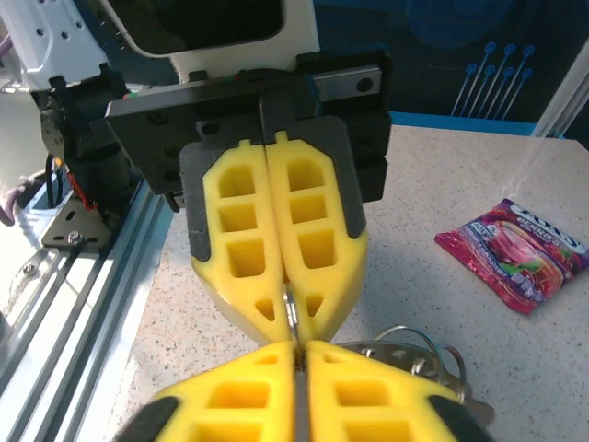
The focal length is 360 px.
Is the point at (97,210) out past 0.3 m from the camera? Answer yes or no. Yes
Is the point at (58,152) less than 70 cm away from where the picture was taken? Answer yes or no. Yes
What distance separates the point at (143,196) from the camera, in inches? It's roughly 17.7 in from the lens.
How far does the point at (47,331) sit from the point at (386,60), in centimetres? About 34.8 cm, straight-line.
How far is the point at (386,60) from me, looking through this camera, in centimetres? The camera is 13.3 cm from the point at (386,60).
